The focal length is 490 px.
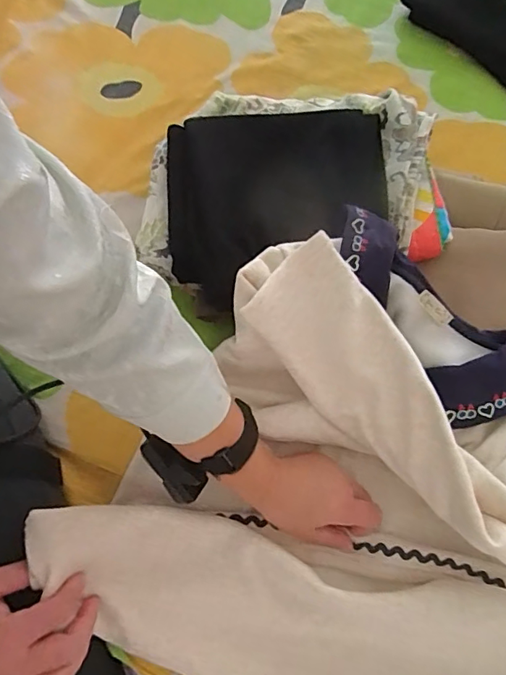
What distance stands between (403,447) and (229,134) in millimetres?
408

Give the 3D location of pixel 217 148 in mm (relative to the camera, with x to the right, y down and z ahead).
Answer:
(-40, -222, 573)

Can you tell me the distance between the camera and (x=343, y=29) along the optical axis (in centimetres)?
77.4

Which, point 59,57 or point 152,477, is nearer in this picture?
point 152,477

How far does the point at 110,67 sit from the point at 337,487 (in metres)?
0.70

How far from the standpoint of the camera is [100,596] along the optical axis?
1.490 ft

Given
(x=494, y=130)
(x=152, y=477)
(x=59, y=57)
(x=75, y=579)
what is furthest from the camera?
(x=59, y=57)

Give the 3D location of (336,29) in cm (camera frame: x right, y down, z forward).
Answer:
(13.7, -50.1, 77.8)

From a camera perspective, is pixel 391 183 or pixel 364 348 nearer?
pixel 364 348

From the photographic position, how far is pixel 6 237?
246 mm

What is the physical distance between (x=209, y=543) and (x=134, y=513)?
0.08 m

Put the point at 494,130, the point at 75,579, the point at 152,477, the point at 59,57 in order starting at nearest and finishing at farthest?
1. the point at 75,579
2. the point at 152,477
3. the point at 494,130
4. the point at 59,57

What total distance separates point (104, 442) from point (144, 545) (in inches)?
5.11

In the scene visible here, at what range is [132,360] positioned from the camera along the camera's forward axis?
13.85 inches

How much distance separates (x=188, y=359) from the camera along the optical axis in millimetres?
385

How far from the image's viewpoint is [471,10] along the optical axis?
746mm

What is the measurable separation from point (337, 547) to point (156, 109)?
627 millimetres

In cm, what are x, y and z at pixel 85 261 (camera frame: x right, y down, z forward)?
(-9.6, -4.4, 29.0)

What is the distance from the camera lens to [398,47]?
0.77m

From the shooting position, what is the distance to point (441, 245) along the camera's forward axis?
0.54m

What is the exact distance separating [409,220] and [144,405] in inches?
13.64

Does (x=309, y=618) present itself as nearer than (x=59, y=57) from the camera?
Yes

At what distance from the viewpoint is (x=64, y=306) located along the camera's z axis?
291mm
